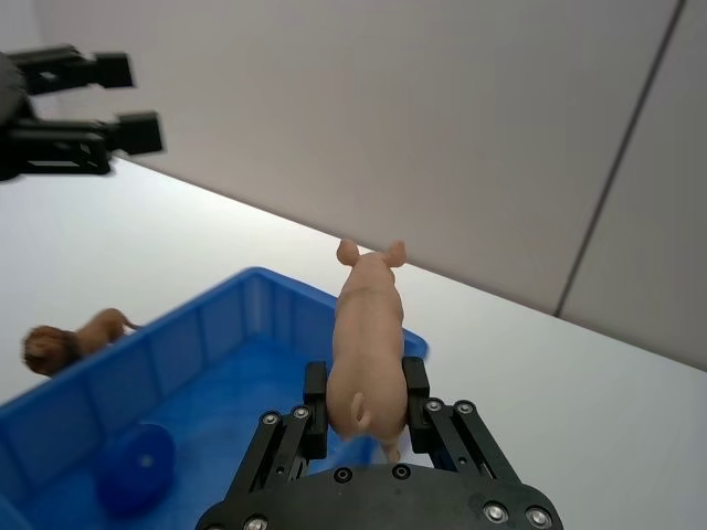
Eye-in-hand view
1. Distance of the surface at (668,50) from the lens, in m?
That's 0.355 m.
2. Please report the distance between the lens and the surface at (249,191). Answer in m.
Roughly 0.669 m.
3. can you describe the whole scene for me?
a black gripper is holding a toy pig, seen from behind, over a white surface near a blue bin. a toy lion is on the far left beside the bin, and there's a round blue object inside it. another black gripper reaches in from the upper left, with a plain pale wall behind.
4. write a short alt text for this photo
a robot gripper holds a toy pig near a blue bin, with a toy lion off to the left.
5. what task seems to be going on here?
moving toy animals with a gripper
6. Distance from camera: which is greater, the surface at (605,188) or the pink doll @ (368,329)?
The surface at (605,188) sits farther back.
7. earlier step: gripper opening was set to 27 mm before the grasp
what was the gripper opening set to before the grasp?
it was set to 27 mm.
